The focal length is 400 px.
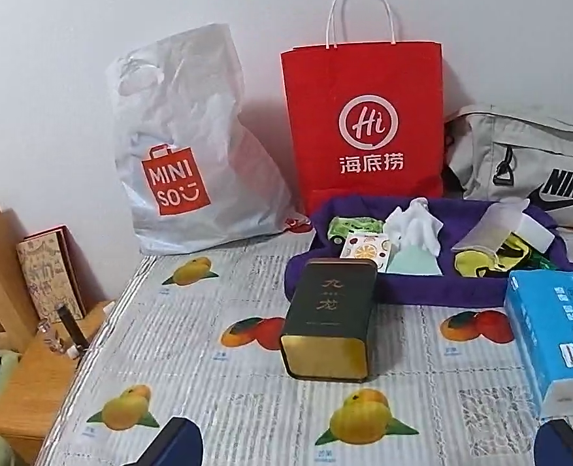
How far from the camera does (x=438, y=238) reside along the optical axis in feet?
1.785

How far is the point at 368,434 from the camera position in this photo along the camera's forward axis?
0.305 m

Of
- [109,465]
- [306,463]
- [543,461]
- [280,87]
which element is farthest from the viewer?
[280,87]

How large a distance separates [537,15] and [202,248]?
70.8 centimetres

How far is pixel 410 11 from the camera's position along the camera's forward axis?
586 mm

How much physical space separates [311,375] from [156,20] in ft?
2.106

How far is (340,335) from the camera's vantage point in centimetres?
33.4

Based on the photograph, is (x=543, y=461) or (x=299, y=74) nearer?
(x=543, y=461)

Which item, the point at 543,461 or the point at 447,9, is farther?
the point at 447,9

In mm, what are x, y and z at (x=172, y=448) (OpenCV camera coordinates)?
(-32, 52, 89)

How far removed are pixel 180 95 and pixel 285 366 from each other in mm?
361

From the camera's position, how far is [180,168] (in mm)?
532

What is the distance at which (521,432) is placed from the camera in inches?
10.47

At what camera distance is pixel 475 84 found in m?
0.629

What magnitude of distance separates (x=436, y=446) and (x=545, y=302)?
7.00 inches

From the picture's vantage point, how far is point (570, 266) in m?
0.395

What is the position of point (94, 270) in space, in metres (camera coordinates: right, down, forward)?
(-0.461, 0.069, 0.878)

